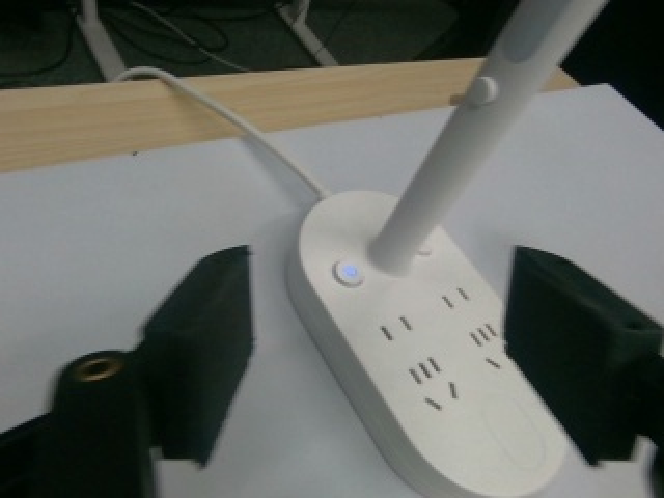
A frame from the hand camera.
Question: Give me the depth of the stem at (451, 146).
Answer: ~17.8 cm

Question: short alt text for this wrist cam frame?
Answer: White power strip with upright post on a desk

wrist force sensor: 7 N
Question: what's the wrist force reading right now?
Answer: The wrist force sensor reads 7 N.

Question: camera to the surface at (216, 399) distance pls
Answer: ~7.7 cm

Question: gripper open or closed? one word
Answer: Open

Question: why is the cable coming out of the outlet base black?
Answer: The cable coming out of the base is white, not black.

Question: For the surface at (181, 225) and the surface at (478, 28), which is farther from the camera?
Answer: the surface at (478, 28)

